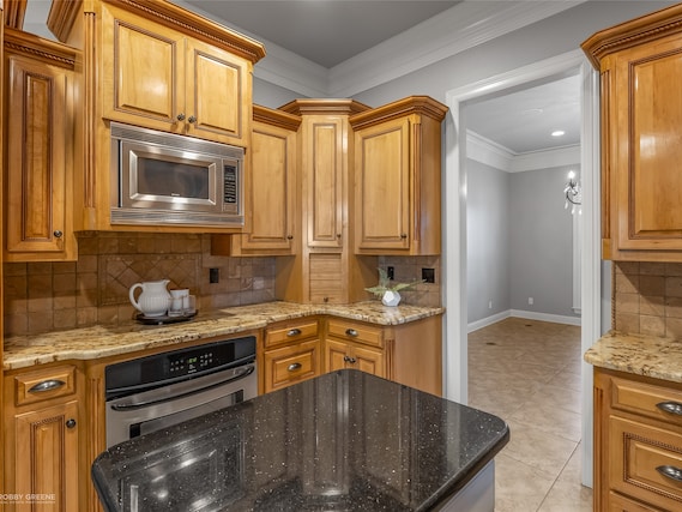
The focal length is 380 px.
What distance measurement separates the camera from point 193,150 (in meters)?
2.26

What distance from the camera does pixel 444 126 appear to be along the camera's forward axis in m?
2.96

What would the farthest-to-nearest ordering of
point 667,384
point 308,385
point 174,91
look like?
point 174,91 → point 667,384 → point 308,385

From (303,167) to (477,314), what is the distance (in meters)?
4.31

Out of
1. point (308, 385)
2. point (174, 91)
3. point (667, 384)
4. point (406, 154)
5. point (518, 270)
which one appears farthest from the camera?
point (518, 270)

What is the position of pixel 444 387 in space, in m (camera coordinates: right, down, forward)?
(0.81, 1.03, 2.98)

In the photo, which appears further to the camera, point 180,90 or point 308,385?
point 180,90

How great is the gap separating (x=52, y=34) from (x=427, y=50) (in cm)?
254

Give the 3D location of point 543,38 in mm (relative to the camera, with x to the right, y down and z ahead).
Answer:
(1312, -1404, 2442)

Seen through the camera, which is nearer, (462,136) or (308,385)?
(308,385)

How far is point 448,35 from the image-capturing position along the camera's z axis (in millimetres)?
2883

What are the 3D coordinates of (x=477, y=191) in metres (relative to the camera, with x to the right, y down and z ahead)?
(2.20, -1.04, 6.11)

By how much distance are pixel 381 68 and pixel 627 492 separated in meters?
3.28

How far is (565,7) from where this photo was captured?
2.33 meters

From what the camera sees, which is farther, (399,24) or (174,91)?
(399,24)

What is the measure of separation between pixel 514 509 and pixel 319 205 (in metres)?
2.34

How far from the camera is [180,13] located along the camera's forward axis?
7.07 feet

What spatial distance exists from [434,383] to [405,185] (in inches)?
59.3

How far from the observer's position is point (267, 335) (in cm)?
253

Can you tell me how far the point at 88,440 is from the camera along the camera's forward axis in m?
1.83

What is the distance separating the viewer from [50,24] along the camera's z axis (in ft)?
7.28

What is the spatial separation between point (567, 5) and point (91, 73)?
8.96 feet

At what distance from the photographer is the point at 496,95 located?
108 inches
